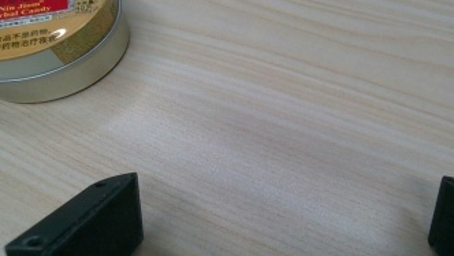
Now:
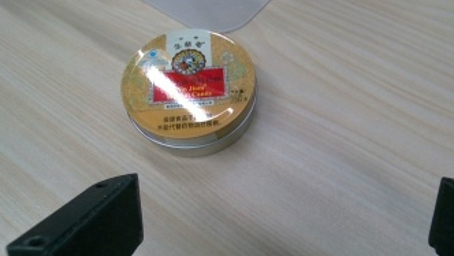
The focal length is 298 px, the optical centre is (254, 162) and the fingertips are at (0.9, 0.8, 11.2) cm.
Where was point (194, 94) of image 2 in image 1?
[24, 11]
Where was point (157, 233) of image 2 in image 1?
out of view
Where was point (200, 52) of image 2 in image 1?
out of view
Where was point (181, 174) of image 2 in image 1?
[27, 125]
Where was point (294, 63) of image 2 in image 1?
out of view
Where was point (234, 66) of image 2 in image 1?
out of view
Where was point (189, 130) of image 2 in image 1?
[12, 50]
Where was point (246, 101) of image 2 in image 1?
[96, 10]
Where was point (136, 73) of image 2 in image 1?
out of view
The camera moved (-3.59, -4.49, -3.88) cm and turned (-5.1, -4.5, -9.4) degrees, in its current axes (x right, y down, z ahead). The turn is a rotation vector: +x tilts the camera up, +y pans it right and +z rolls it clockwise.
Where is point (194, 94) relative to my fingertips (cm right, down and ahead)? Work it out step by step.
Same point in image 1: (24, 11)
Lens distortion: small
Corrected for the turn = (24, 11) rotated by (5.1, 4.5, 9.4) degrees = (77, -49)
Shift in y = -49 - 94 = -143 px
Pixels from centre = -49 - 162 = -211 px
Depth = (focal length * move down - pixels from centre * move ahead) / shift = (298 * (-4.49) - (-211) * (-3.88)) / (-143) = (-1338.02 - 818.68) / (-143) = -2156.7 / (-143) = 15.1 cm
Right of the camera = (x - centre x) * depth / focal length = (194 - 254) * 15.1 / 298 = -3.0 cm
Down from the camera = (y - centre y) * depth / focal length = (94 - 162) * 15.1 / 298 = -3.4 cm
Offset = (right, down, depth) - fingertips = (-3.0, -3.4, 15.1) - (0.9, 0.8, 11.2) = (-3.9, -4.2, 3.9) cm
Would the fingertips close on that exact spot? no
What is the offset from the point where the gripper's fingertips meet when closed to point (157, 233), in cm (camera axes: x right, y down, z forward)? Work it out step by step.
Same point in image 1: out of view, so can't triangulate
Estimated depth: about 14.6 cm
Right of the camera = (x - centre x) * depth / focal length = (157 - 254) * 14.6 / 298 = -4.8 cm
Down from the camera = (y - centre y) * depth / focal length = (233 - 162) * 14.6 / 298 = 3.5 cm
Offset = (right, down, depth) - fingertips = (-4.8, 3.5, 14.6) - (0.9, 0.8, 11.2) = (-5.7, 2.7, 3.4) cm
Would the fingertips close on that exact spot? no
